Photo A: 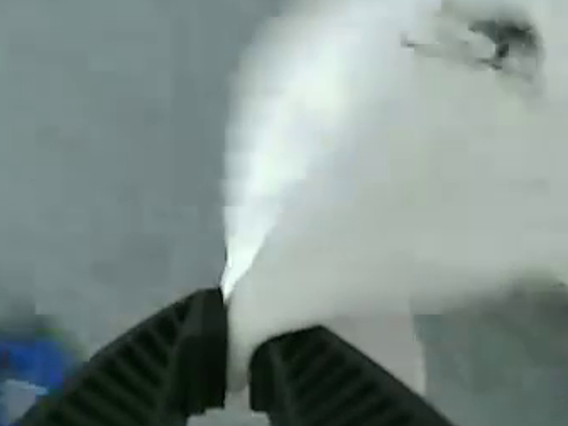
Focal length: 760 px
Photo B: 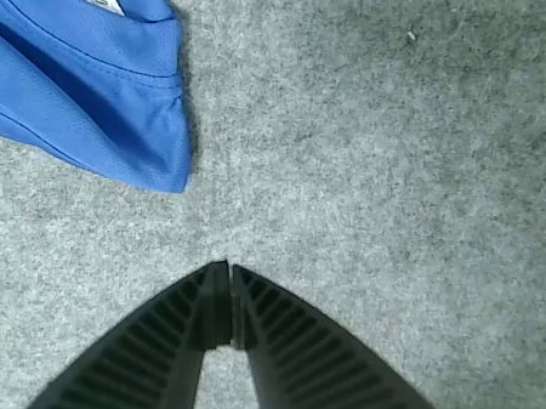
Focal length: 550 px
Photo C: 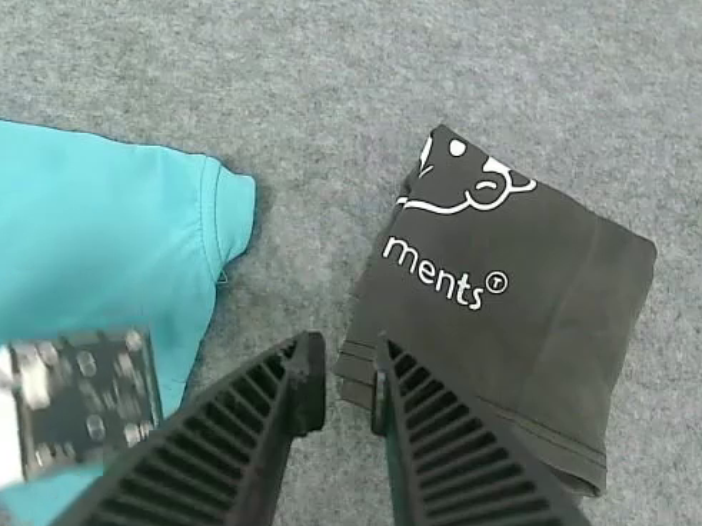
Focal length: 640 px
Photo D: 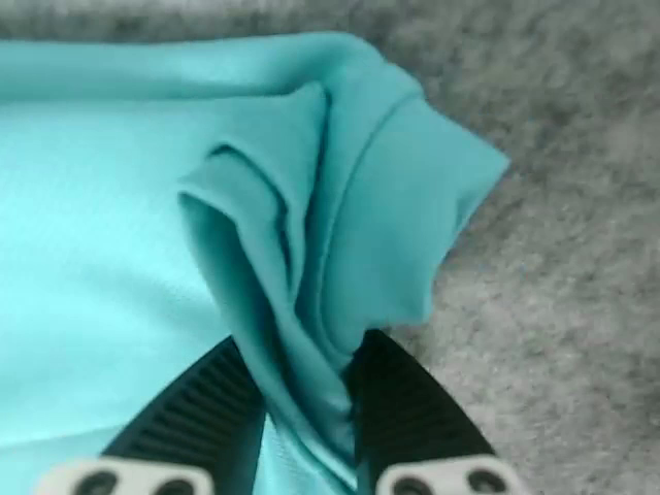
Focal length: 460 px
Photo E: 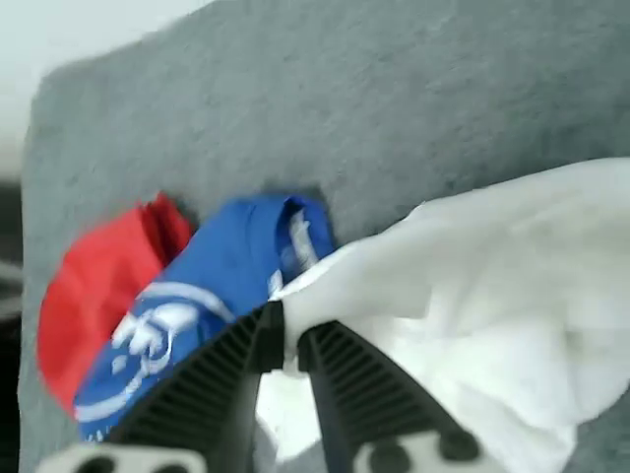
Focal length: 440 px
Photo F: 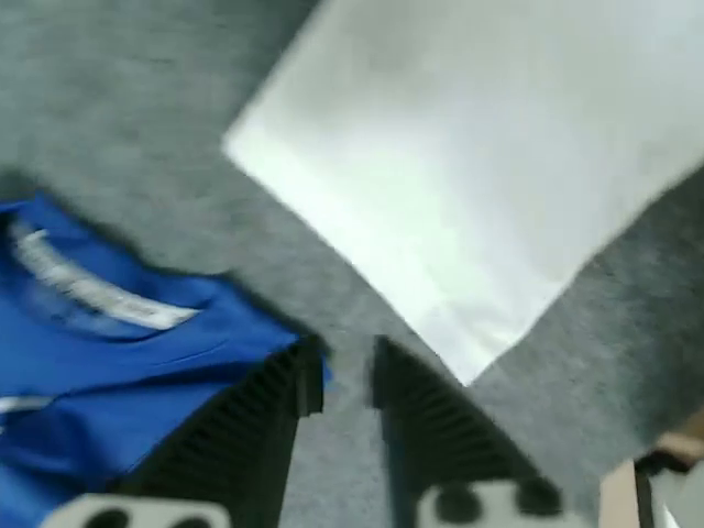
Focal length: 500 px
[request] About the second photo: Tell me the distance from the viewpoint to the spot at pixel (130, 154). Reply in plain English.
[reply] The spot at pixel (130, 154) is at a depth of 20.5 centimeters.
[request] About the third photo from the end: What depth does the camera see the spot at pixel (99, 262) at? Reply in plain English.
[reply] Measured from the camera, the spot at pixel (99, 262) is 11.1 centimeters away.
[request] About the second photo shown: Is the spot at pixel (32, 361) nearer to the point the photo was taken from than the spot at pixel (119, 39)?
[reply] No.
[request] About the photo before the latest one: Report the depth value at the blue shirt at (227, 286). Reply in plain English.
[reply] The blue shirt at (227, 286) is at a depth of 30.5 centimeters.
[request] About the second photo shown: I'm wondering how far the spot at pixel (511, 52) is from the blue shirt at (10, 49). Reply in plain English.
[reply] The direct distance between the blue shirt at (10, 49) and the spot at pixel (511, 52) works out to 18.4 centimeters.
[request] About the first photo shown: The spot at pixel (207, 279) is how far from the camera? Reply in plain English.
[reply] The spot at pixel (207, 279) sits 30.8 centimeters from the camera.
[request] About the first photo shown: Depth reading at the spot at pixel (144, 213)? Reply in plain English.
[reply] The spot at pixel (144, 213) has a depth from the camera of 31.9 centimeters.
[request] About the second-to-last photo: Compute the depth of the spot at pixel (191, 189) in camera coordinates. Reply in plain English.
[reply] The camera is separated from the spot at pixel (191, 189) by 38.0 centimeters.
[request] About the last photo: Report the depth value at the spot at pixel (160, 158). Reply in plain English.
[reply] The distance between the camera and the spot at pixel (160, 158) comes out to 21.8 centimeters.
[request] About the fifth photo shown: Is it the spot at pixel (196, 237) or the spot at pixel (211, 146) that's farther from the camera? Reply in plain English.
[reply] Between the spot at pixel (196, 237) and the spot at pixel (211, 146), the object deeper in the scene is the spot at pixel (211, 146).
